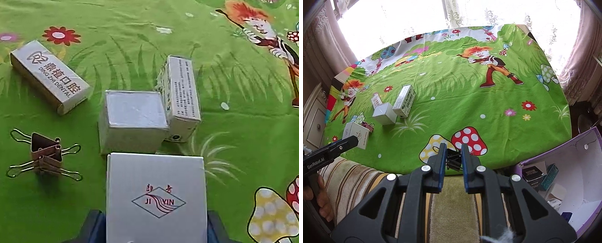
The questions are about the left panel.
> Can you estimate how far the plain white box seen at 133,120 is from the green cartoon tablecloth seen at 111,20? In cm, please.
18.3 centimetres
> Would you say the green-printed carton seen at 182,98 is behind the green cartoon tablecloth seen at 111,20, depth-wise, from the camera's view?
no
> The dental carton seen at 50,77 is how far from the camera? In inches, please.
8.8 inches
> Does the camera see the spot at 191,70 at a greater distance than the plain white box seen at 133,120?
yes
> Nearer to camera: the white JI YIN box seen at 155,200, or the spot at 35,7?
the white JI YIN box seen at 155,200
